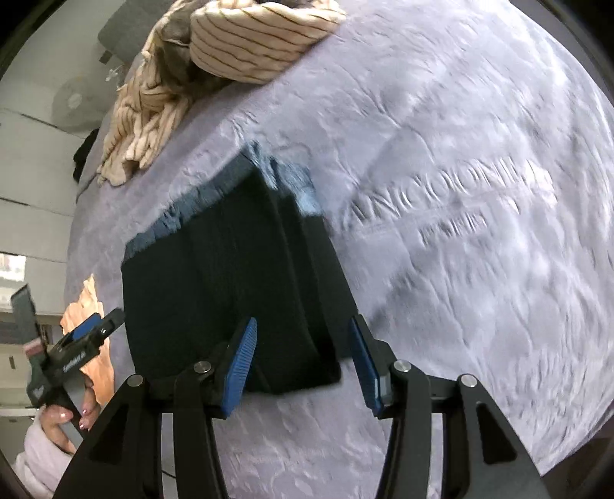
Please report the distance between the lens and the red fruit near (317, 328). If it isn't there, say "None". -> None
Depth estimate for the spot at (121, 379), please. -> 32.9 centimetres
Find the pants. Give the pixel, then the depth in cm. If it isn't there, say "None". -> (230, 276), 16.7 centimetres
Which one is closer to the lens, the spot at (332, 394) or the spot at (134, 207), in this image? -> the spot at (332, 394)
